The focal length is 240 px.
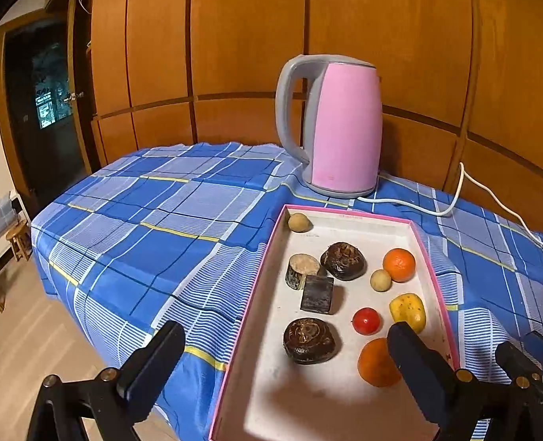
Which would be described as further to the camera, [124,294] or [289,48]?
[289,48]

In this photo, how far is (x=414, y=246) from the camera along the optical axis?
0.930 feet

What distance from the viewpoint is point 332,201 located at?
16.26 inches

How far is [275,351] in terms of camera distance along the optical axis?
0.627ft

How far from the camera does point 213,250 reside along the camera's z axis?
31.6 centimetres

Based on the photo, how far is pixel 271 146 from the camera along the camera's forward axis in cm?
66.3

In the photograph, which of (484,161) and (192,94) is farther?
(192,94)

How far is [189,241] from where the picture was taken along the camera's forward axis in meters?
0.335

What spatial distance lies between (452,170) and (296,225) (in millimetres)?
438

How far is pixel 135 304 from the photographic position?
235mm

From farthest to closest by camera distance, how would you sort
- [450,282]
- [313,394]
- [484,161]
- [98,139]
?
[98,139] > [484,161] > [450,282] > [313,394]

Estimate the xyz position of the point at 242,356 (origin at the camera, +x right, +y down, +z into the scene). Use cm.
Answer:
(-2.5, 11.0, 17.6)

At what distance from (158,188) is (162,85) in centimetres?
49.4

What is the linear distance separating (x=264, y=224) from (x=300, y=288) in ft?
0.386

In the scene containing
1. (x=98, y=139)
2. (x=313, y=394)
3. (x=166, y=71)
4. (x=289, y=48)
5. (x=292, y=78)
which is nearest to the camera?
(x=313, y=394)

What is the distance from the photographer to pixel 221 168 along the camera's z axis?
1.839ft

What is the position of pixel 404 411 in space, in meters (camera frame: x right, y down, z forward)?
(0.108, 0.153, 0.130)

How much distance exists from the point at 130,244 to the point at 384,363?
36.4 centimetres

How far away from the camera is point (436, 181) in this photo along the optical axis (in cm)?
48.8

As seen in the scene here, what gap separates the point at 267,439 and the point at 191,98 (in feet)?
2.788

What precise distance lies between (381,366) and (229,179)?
1.434ft

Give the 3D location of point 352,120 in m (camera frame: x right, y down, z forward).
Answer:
(0.125, -0.161, 0.349)

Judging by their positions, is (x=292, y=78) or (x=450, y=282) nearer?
(x=450, y=282)
